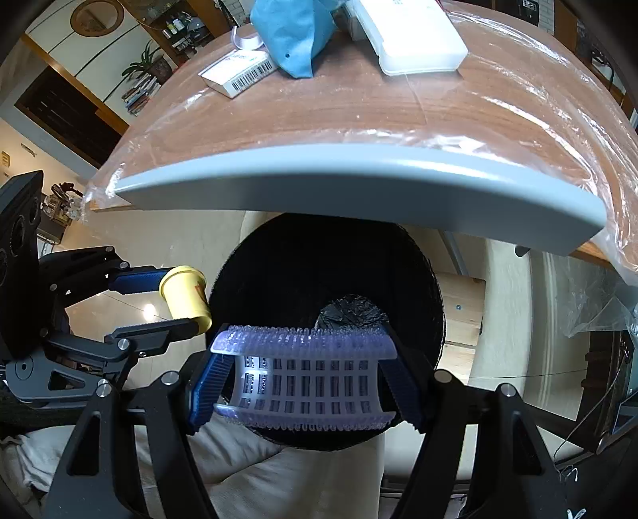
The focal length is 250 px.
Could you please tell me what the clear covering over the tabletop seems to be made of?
Clear plastic
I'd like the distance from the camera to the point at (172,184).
Roughly 11.7cm.
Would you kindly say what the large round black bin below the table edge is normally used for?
Holding rubbish
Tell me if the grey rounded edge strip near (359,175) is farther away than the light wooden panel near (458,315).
No.
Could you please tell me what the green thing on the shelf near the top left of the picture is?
A potted plant
